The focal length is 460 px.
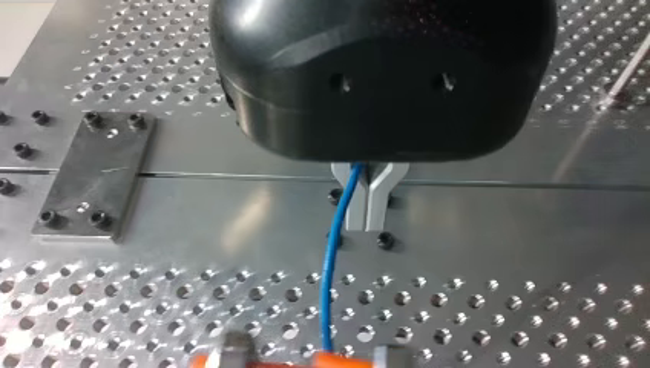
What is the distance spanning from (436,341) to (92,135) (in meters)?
0.257

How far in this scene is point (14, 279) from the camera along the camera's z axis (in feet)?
0.864

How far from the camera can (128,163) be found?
0.304m

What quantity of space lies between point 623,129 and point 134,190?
332 mm

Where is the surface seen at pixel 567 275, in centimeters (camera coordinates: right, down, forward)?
(13.5, 4.3, 26.5)

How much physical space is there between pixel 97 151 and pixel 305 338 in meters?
0.188

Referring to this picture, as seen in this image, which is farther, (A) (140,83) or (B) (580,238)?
(A) (140,83)

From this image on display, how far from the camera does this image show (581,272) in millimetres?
266

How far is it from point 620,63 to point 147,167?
0.362 metres

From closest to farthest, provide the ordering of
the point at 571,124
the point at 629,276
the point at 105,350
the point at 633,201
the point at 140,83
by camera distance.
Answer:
1. the point at 105,350
2. the point at 629,276
3. the point at 633,201
4. the point at 571,124
5. the point at 140,83

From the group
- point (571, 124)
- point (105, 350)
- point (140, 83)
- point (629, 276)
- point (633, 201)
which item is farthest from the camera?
point (140, 83)

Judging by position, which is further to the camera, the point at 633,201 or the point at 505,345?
the point at 633,201

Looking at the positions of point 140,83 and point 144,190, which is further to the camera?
point 140,83

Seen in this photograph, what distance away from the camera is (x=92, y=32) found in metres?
0.386

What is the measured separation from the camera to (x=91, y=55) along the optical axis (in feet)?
1.211

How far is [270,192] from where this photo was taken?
11.68 inches

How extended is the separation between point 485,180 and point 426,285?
87mm

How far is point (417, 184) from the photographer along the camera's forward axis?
0.984ft

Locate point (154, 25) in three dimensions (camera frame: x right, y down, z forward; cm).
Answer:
(-14.7, -14.5, 39.0)

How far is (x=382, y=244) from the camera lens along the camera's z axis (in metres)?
0.270

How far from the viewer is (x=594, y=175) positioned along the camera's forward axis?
303 millimetres

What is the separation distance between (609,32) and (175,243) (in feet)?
1.234

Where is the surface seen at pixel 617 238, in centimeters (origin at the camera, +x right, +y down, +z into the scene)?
(17.0, 2.4, 27.8)
